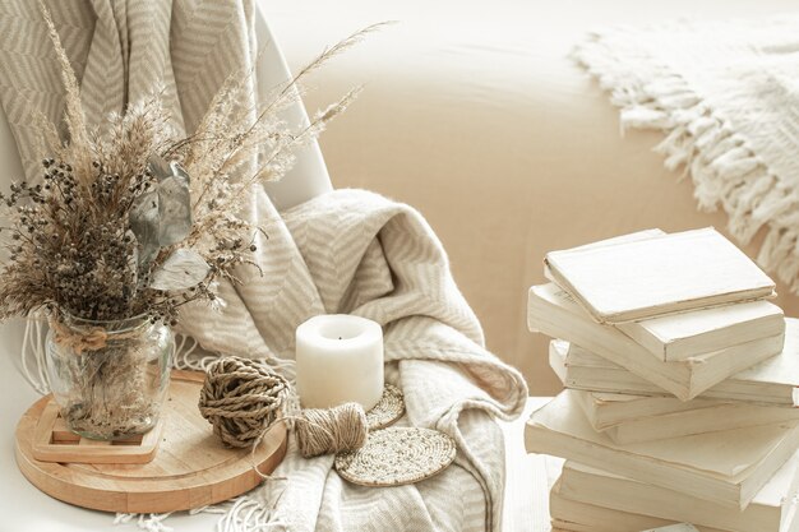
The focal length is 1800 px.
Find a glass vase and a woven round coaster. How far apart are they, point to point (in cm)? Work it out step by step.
Glass vase: at (109, 374), depth ≈ 157.4 cm
Woven round coaster: at (397, 457), depth ≈ 164.6 cm
Difference across the image ≈ 26.5 cm
Depth difference = 164.6 - 157.4 = 7.2 cm
Distance = √(difference across the image² + depth difference²) = √(26.5² + 7.2²) = 27.5 cm
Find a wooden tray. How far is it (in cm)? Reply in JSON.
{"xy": [162, 476], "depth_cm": 157.8}
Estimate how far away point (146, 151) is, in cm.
150.6
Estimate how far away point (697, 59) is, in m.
2.414
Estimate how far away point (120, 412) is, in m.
1.600
